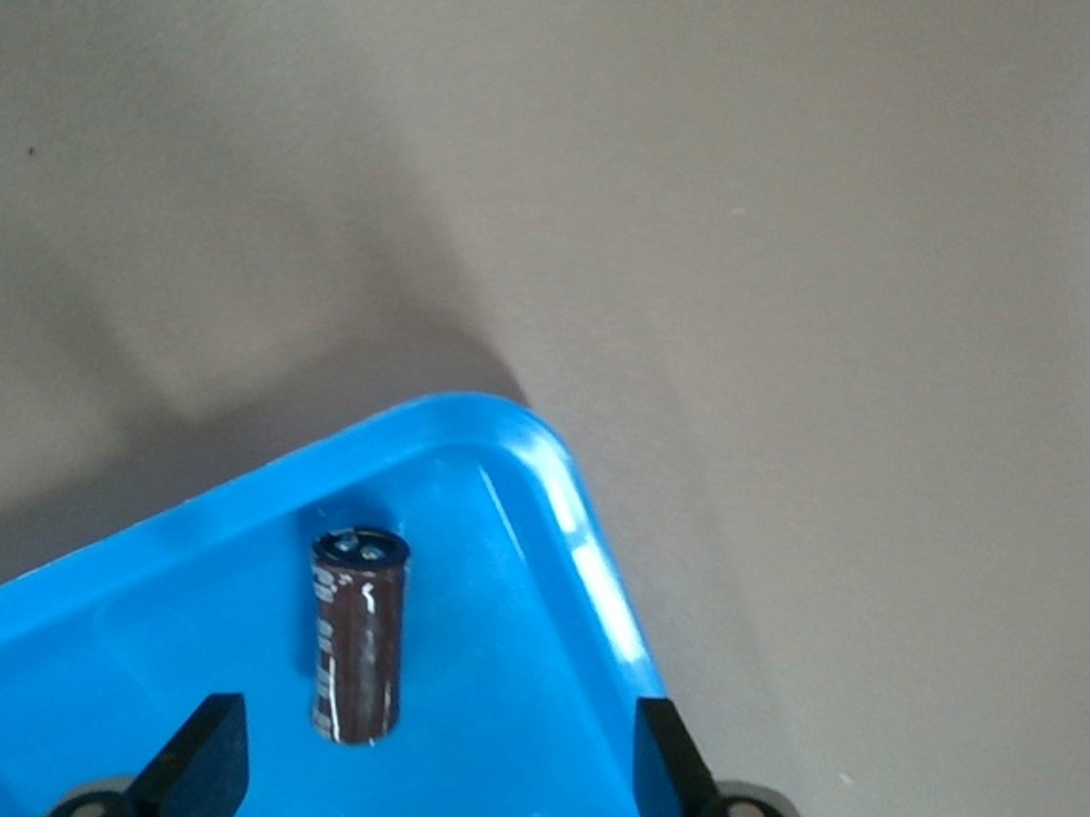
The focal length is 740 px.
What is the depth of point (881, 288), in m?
0.235
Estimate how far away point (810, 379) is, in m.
0.242
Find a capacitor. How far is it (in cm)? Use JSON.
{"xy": [359, 635], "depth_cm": 21.4}
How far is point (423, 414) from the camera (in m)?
0.193
